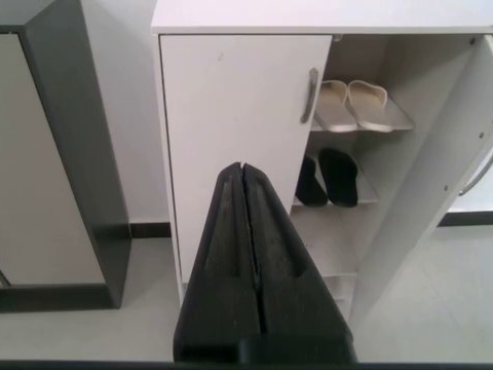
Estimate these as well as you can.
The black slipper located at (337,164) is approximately 7.9 cm in width.
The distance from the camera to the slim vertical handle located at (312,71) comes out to 51.5 cm.
